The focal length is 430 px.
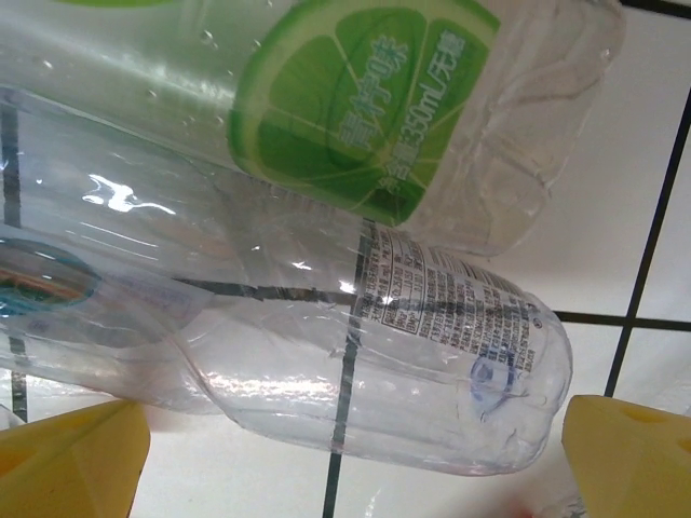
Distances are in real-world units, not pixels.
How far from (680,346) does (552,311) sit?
0.06m

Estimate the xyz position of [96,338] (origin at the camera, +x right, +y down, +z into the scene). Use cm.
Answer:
(-7.3, 2.2, 12.4)

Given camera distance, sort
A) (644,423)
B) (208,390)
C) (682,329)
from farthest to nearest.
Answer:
(682,329), (208,390), (644,423)

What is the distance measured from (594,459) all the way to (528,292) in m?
0.07

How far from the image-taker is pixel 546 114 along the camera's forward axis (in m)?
0.13

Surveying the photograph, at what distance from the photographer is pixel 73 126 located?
0.373ft

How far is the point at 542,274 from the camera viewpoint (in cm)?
14.2

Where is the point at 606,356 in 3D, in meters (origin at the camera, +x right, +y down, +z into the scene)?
(0.095, 0.034, 0.154)

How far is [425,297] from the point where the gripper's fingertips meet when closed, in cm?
4.4

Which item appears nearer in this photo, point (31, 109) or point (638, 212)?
point (31, 109)

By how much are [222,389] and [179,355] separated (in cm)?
1.7

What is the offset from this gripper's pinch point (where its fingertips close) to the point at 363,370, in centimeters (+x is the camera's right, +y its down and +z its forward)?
(0.4, 0.0, 4.3)

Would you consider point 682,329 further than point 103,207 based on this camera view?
Yes

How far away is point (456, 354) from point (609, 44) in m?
0.10

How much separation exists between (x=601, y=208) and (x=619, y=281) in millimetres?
27

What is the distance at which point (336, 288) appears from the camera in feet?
0.44

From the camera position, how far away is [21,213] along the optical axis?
11.6cm

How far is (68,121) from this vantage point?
4.45 inches

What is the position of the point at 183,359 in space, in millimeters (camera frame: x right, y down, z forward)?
(-50, 30, 131)

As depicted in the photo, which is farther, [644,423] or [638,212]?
[638,212]

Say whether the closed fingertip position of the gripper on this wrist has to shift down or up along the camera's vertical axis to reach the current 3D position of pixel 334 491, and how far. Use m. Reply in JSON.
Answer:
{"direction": "down", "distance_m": 0.047}

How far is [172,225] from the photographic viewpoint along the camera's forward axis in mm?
123

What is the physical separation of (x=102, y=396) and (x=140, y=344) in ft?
0.07

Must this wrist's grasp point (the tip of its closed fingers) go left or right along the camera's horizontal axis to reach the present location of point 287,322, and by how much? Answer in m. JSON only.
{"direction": "left", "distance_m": 0.020}

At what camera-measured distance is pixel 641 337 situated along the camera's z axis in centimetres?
15.4

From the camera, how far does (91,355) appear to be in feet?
0.41

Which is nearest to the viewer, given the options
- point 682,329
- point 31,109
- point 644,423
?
point 644,423
